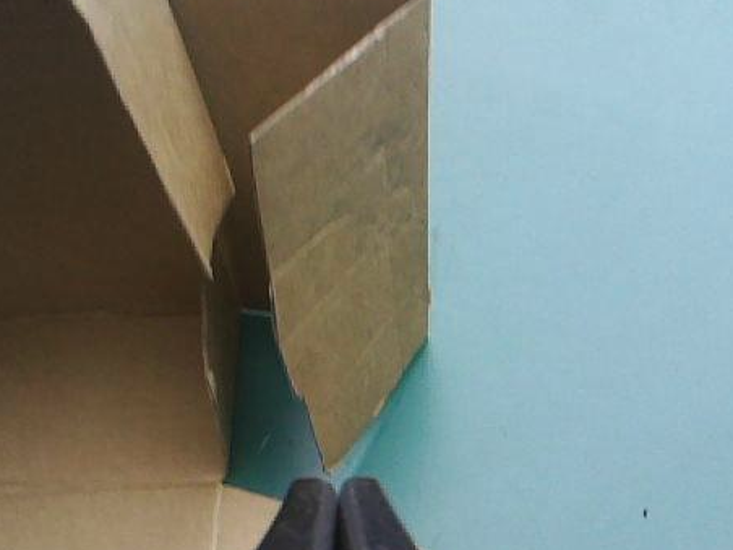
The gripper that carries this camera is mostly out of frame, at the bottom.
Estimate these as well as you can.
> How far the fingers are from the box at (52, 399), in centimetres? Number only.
31.8
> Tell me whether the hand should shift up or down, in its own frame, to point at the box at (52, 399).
down
